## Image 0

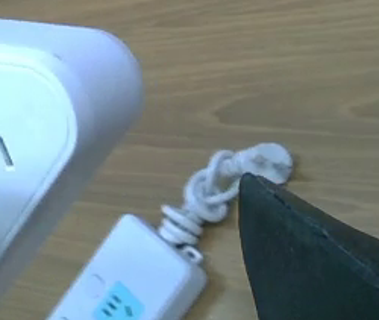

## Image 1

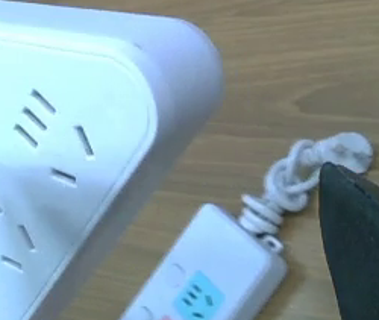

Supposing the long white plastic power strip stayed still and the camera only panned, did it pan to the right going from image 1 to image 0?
Yes
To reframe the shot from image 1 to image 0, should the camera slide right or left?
Right
